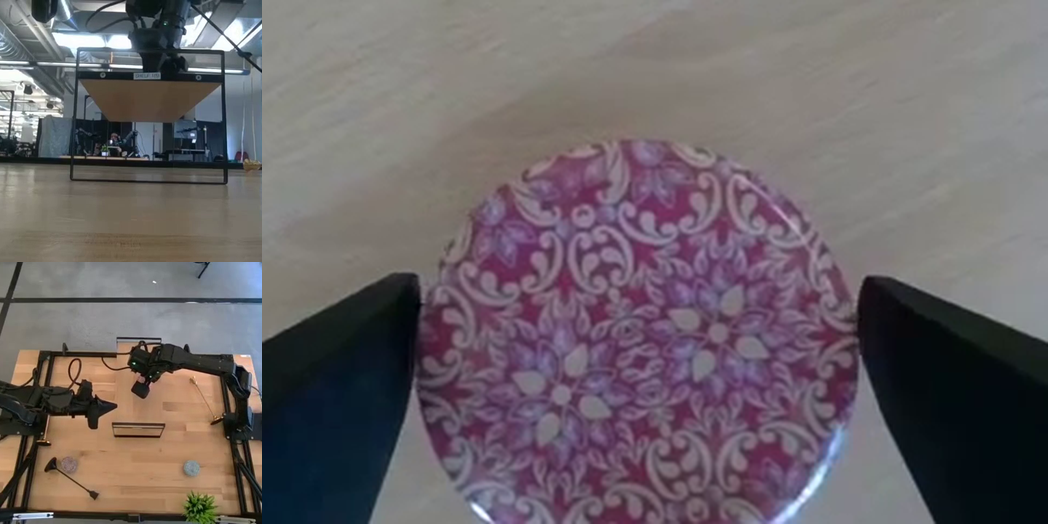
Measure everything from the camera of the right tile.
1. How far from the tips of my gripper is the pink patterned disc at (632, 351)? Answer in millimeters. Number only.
17
